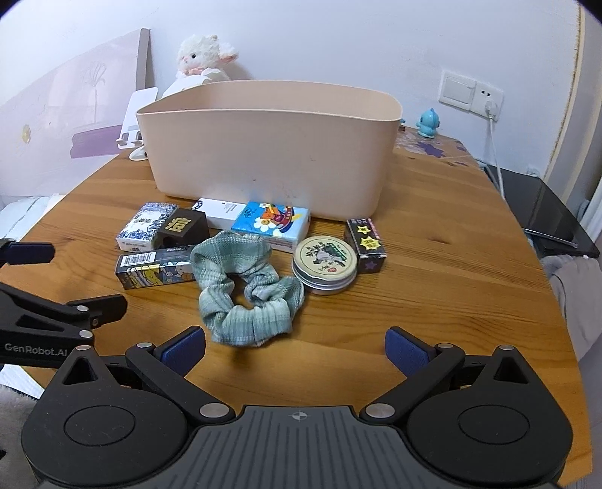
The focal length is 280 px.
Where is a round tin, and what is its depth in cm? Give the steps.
Position in the image: (325, 263)
Edges: (291, 265), (357, 265)
Apparent size = 357 - 291 = 66 px
Real size ≈ 5.3 cm
Depth = focal length · real size / apparent size = 280 · 5.3 / 66 = 22.5 cm
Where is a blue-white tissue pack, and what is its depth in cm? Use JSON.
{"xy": [145, 225], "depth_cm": 25.4}
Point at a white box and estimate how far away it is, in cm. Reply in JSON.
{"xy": [222, 212], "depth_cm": 28.0}
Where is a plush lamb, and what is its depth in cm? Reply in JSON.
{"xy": [205, 52], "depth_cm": 48.3}
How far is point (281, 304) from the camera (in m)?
0.184
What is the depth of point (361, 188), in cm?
25.3
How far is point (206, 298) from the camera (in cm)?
19.2
